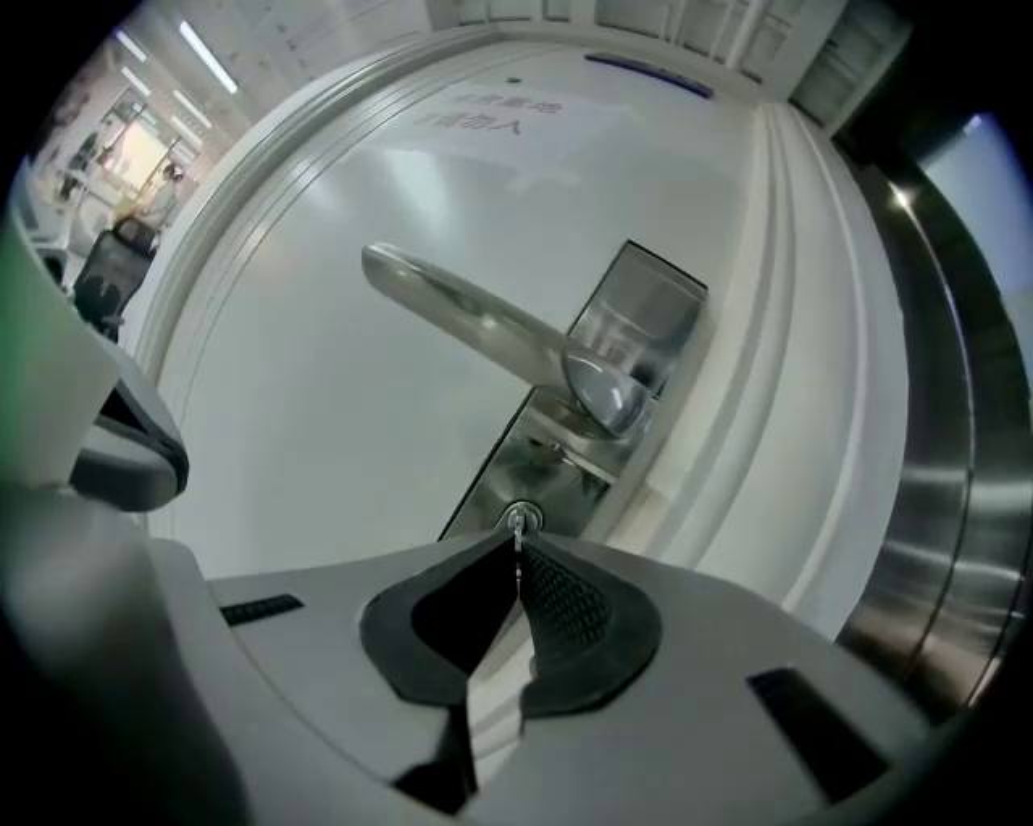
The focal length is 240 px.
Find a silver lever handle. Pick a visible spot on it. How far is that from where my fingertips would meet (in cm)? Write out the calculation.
Where the fingertips would meet: pixel (504, 524), depth ≈ 10.7 cm
Silver lever handle: pixel (486, 323), depth ≈ 7.9 cm
Forward = object depth − fingertip depth = 7.9 − 10.7 = -2.8 cm
Right of the fingertips ≈ -0.4 cm
Down from the fingertips ≈ -8.2 cm
Total distance = √(forward² + right² + down²) = √((-2.8)² + (-0.4)² + (-8.2)²) = 8.7 cm
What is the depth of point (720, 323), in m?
0.13
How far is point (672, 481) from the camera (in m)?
0.11
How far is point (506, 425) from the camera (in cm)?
14.3
